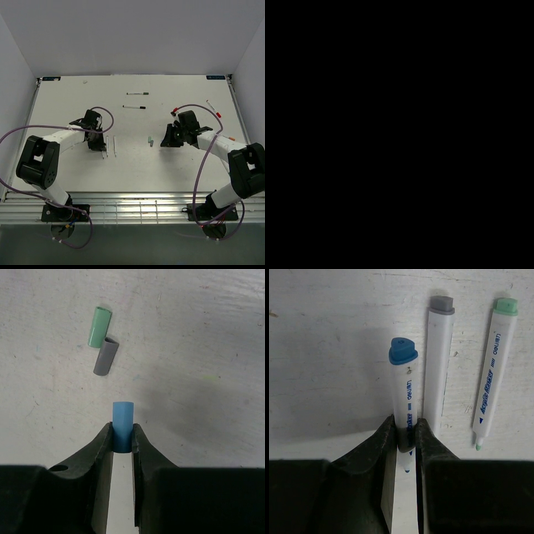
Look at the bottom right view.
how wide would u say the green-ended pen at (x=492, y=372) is 0.012 m
